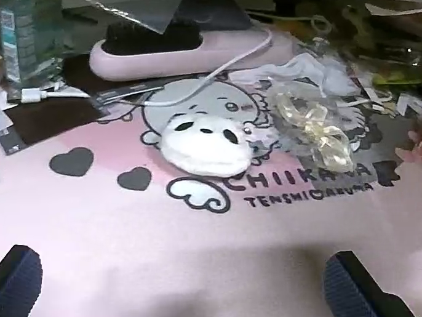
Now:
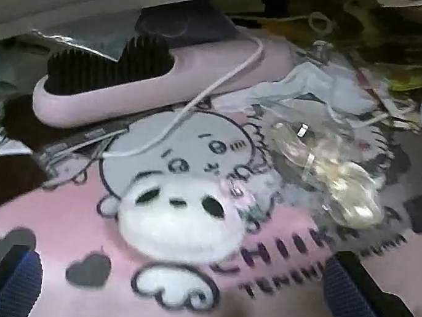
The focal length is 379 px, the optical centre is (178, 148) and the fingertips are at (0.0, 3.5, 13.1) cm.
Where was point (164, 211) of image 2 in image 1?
[196, 136]
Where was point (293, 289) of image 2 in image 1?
[284, 206]
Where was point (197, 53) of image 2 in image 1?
[220, 36]
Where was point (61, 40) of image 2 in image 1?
[119, 13]
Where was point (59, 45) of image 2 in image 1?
[116, 17]
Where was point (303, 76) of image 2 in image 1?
[302, 64]
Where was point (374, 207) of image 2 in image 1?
[349, 160]
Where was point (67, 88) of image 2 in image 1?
[119, 51]
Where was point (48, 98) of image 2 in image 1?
[104, 57]
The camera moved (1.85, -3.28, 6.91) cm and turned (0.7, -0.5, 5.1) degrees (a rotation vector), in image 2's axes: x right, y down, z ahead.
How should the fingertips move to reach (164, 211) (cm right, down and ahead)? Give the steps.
Match in image 1: (196, 136)
Lens distortion: small
With the camera's turn undone = (196, 136) rotated by (-0.7, 0.5, -5.1) degrees = (198, 139)
Shift in y = 139 - 211 = -72 px
Pixels from centre = 139 - 148 = -9 px
Depth = (focal length · move down - pixels from centre · move ahead) / shift = (379 · (-3.28) - (-9) · 6.91) / (-72) = (-1243.12 - (-62.19)) / (-72) = -1180.93 / (-72) = 16.4 cm
Right of the camera = (x - centre x) · depth / focal length = (164 - 178) · 16.4 / 379 = -0.6 cm
Down from the camera = (y - centre y) · depth / focal length = (211 - 148) · 16.4 / 379 = 2.7 cm
From the fingertips = (right, down, depth) - fingertips = (-0.6, 2.7, 16.4) - (0.0, 3.5, 13.1) = (-0.6, -0.8, 3.3) cm
Would the fingertips close on that exact spot? no
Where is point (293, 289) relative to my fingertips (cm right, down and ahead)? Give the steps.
Match in image 1: (284, 206)
Lens distortion: too large to triangulate
Depth ≈ 16.6 cm
Right of the camera ≈ 5.5 cm
Down from the camera ≈ 6.7 cm
From the fingertips = (right, down, depth) - fingertips = (5.5, 6.7, 16.6) - (0.0, 3.5, 13.1) = (5.5, 3.2, 3.5) cm
Would the fingertips close on that exact spot? no
